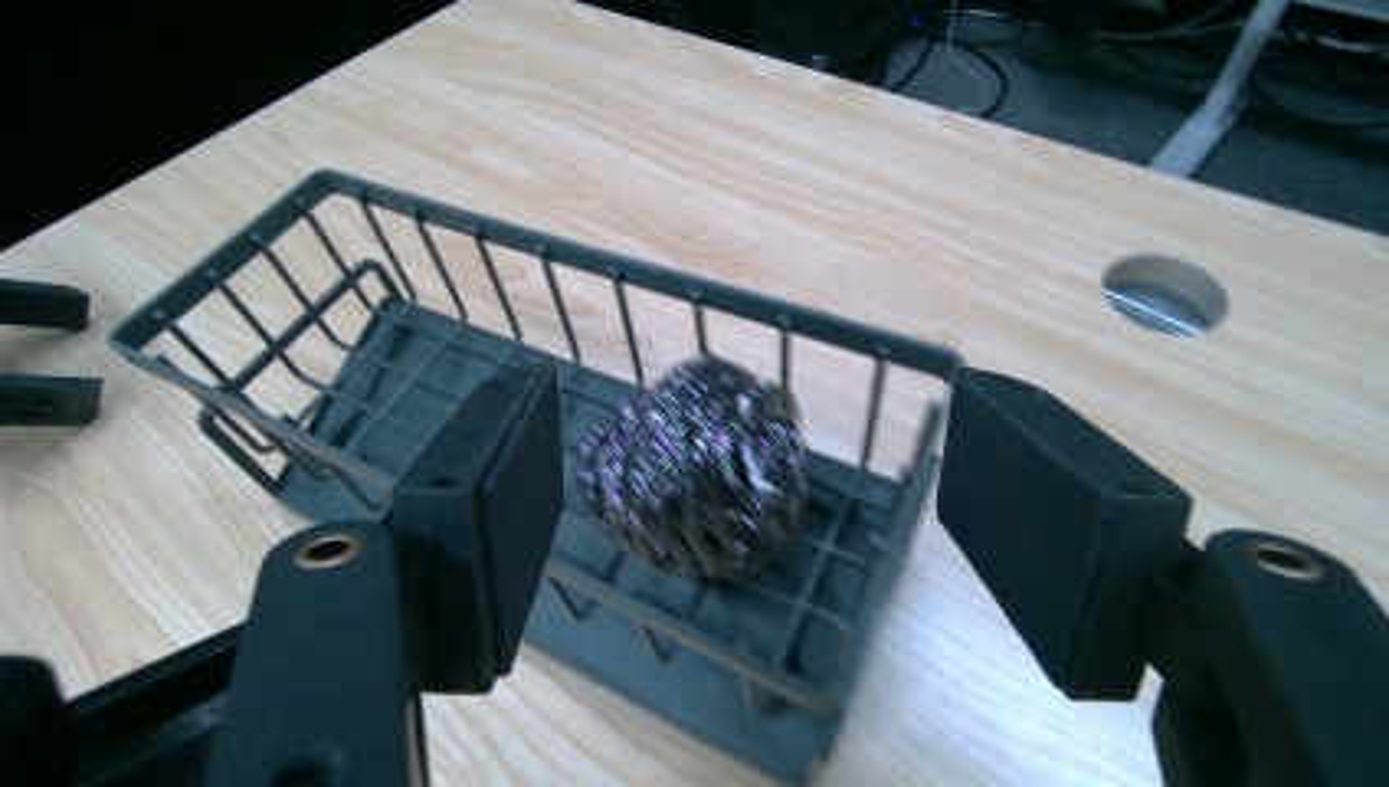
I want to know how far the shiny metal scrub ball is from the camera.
17.3 cm.

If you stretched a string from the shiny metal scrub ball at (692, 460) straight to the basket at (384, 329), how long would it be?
17.1 cm.

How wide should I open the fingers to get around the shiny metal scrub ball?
5.6 cm.

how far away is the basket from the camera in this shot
28.4 cm.

